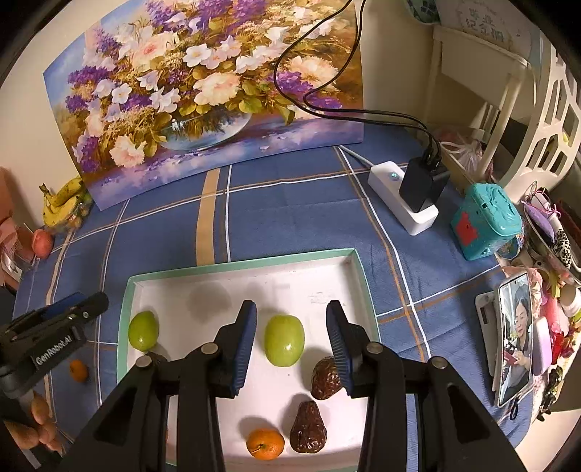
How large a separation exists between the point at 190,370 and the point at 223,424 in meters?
0.186

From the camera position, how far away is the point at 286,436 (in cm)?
16.4

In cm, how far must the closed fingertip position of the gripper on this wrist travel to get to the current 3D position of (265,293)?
12.2

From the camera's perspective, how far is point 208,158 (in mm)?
357

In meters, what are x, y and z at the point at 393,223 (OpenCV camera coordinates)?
(0.143, -0.036, 0.281)

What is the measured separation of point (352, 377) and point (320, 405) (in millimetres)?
158

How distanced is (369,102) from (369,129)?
0.207 ft

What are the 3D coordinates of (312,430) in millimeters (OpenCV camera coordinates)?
(20, 159, 147)

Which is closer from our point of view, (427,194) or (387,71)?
(427,194)

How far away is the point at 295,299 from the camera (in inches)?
9.47

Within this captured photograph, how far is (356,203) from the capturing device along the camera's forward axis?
0.993ft

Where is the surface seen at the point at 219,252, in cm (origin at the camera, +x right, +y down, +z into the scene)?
(-8.9, 0.5, 27.5)

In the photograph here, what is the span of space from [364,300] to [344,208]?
13.5 cm

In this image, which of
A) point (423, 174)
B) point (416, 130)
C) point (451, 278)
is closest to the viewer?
point (423, 174)

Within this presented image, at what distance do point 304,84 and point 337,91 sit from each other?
0.057 metres

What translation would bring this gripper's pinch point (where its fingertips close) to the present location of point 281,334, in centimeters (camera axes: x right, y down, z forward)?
(-0.8, 3.9, 5.7)

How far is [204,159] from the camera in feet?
1.176

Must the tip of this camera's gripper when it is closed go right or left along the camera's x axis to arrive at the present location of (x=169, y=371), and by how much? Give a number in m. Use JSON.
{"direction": "left", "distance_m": 0.046}

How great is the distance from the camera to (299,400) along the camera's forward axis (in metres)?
0.184

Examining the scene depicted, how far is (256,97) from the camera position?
294 mm

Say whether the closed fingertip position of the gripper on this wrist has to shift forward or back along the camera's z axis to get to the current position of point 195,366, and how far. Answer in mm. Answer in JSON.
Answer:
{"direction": "back", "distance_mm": 66}

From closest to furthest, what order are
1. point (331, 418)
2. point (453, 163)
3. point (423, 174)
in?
1. point (331, 418)
2. point (423, 174)
3. point (453, 163)

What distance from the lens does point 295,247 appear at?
0.271 m

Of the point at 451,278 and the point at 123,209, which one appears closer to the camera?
the point at 451,278

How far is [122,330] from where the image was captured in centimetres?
20.9

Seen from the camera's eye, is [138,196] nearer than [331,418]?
No
